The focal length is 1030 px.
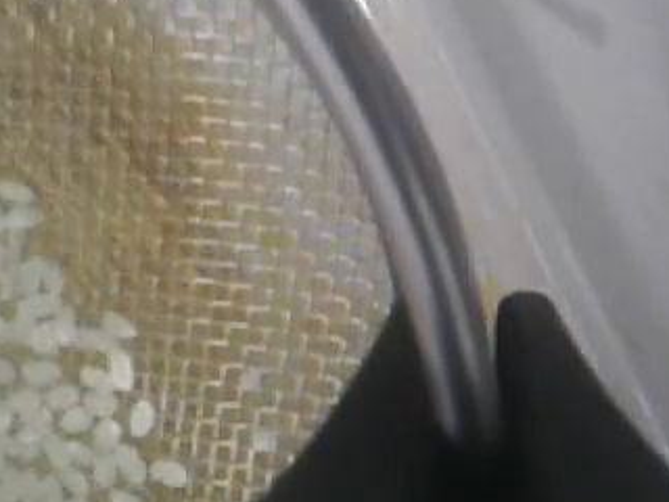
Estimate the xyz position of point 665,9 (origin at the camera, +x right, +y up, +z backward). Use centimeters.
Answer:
(5.9, 4.3, -17.6)

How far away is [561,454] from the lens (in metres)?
0.090

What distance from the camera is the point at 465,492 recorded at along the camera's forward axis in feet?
0.316

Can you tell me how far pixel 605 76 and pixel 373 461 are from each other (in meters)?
0.113

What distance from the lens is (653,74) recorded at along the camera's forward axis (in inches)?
7.00

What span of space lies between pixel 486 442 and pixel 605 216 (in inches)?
3.79

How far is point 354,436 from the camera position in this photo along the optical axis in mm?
94

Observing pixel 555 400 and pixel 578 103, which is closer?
pixel 555 400

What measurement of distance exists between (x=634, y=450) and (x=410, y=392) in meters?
0.023

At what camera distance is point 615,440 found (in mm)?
92

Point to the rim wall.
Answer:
(425,252)

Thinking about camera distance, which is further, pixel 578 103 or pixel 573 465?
pixel 578 103

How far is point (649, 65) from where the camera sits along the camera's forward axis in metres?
0.178

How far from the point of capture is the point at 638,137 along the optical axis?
179 mm

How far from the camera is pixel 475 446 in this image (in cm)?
9.6

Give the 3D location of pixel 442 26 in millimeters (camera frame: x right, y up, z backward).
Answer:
(19, 41, -185)
